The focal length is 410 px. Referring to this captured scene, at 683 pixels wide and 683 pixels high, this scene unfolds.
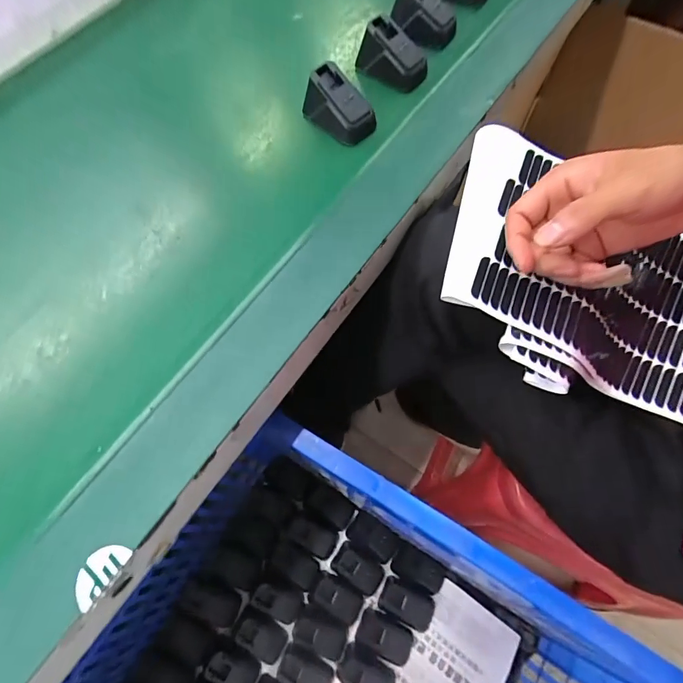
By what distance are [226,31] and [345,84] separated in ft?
1.55

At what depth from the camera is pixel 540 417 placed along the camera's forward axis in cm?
40.0

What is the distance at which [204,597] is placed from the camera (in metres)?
0.54

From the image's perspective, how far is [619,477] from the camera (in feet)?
1.23

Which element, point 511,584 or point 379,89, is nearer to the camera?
point 511,584

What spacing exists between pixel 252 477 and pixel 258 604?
0.507ft

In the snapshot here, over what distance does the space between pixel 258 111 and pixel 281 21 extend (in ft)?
1.19

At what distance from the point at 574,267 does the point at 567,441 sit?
0.20 metres

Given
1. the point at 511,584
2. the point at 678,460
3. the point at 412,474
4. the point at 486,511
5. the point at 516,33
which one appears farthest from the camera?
the point at 412,474

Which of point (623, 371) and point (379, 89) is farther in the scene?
point (379, 89)

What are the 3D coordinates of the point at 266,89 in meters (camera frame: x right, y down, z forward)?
(-0.161, -0.542, 0.886)

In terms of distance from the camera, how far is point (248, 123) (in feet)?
3.32

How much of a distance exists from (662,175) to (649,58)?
91.2 centimetres

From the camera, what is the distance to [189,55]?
778mm

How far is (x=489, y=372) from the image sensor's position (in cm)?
40.7

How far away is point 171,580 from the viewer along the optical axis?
1.568 feet

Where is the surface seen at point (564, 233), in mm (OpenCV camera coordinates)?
(141, -68, 261)

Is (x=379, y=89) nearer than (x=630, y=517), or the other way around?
(x=630, y=517)

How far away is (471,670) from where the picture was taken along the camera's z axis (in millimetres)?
503

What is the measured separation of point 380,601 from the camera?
53.8 centimetres

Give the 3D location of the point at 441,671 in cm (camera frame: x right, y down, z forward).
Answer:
(12.3, 40.4, 50.5)

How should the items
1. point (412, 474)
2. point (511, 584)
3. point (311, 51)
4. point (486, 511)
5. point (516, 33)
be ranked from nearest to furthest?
1. point (511, 584)
2. point (516, 33)
3. point (486, 511)
4. point (311, 51)
5. point (412, 474)

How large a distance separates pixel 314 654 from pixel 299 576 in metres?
0.09
